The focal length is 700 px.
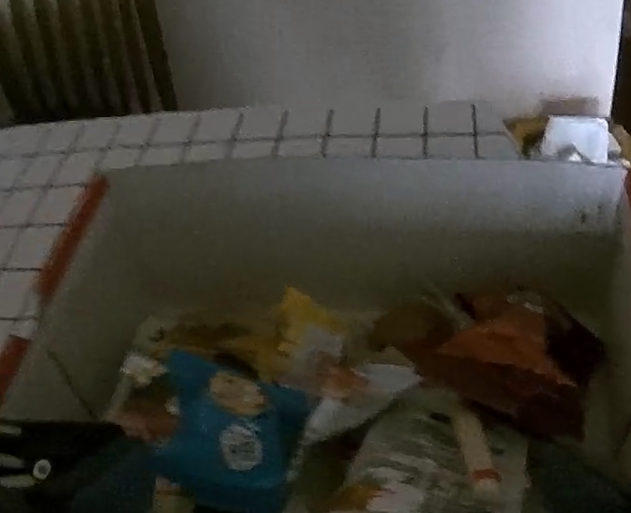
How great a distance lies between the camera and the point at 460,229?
1.151 feet

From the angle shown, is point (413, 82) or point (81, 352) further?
point (413, 82)

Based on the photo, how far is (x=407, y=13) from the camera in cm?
114.4

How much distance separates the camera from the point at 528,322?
306 millimetres

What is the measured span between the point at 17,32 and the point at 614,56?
1.115 m

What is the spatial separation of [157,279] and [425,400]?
177 mm

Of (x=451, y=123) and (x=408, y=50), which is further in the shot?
(x=408, y=50)

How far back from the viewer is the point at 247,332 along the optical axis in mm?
387

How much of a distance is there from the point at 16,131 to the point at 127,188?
326mm

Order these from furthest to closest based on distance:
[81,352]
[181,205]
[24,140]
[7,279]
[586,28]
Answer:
[586,28], [24,140], [7,279], [181,205], [81,352]

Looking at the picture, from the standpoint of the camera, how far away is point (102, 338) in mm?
358

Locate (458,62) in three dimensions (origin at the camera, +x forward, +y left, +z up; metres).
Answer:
(1.198, -0.253, 0.349)

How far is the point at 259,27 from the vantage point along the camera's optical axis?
3.918 feet

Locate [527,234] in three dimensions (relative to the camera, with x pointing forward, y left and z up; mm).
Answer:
(343, -107, 11)

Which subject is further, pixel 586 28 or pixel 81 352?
pixel 586 28

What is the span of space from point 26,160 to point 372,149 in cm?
30.7

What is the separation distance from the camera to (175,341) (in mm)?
388

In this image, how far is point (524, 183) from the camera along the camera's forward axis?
0.326m

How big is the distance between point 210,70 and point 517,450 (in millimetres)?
1116

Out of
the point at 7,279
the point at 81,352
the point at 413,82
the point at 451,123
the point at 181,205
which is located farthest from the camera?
the point at 413,82

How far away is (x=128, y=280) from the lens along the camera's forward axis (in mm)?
390

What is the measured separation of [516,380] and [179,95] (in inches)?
45.19

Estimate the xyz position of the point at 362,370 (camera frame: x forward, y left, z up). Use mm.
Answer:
(325, -22, -54)
